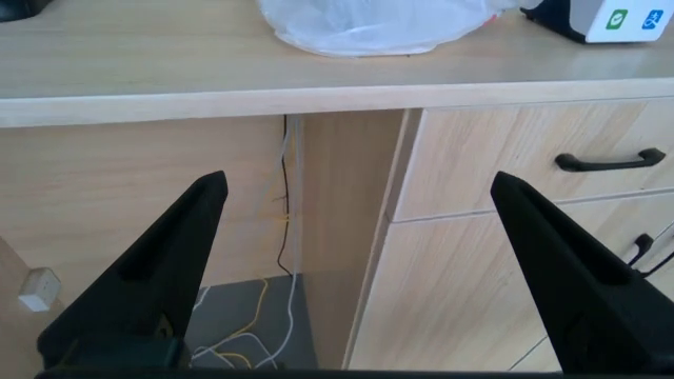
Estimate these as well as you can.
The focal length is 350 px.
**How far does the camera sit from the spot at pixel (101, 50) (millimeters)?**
259

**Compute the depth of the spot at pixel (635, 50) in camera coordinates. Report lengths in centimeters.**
36

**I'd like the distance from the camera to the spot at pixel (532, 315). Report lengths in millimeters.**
658

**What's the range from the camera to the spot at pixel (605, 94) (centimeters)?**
31

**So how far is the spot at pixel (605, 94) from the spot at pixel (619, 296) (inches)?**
12

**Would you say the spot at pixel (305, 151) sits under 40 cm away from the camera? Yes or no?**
no

